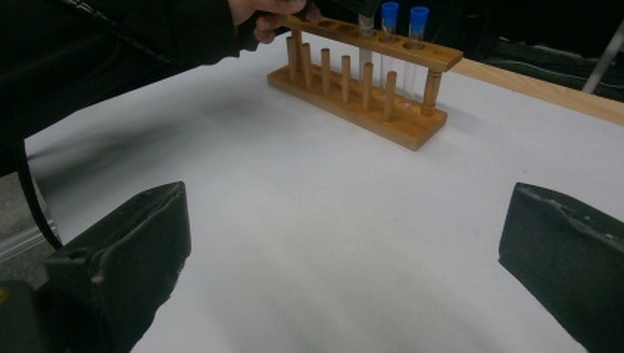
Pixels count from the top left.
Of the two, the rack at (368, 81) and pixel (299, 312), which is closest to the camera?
Pixel (299, 312), by the look of it.
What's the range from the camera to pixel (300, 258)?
Estimated at 25.4 centimetres.
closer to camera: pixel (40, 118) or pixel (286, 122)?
The nearer one is pixel (40, 118).
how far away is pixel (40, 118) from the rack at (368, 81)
roughly 31.9 centimetres
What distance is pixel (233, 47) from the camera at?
Depth: 35.0 centimetres.
